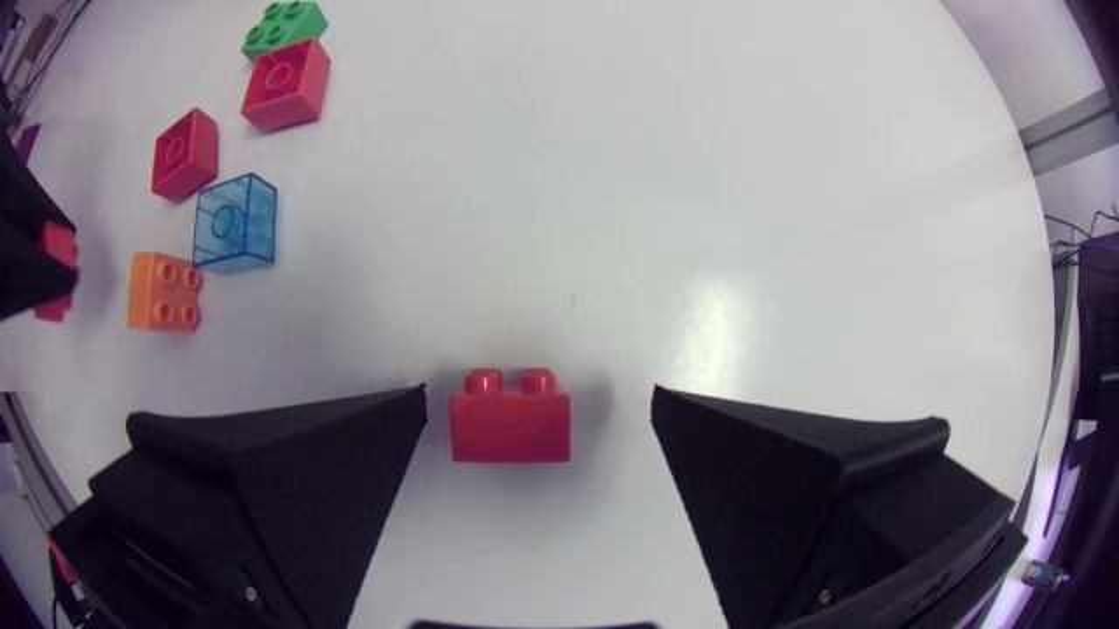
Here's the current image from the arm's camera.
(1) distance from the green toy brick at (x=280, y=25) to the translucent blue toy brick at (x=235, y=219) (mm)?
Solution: 95 millimeters
